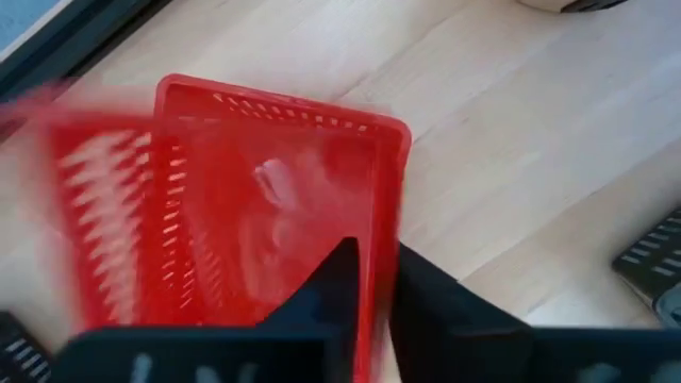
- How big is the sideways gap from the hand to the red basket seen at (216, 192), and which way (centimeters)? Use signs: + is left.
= 7.7
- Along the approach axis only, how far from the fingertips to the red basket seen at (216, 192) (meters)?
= 0.081
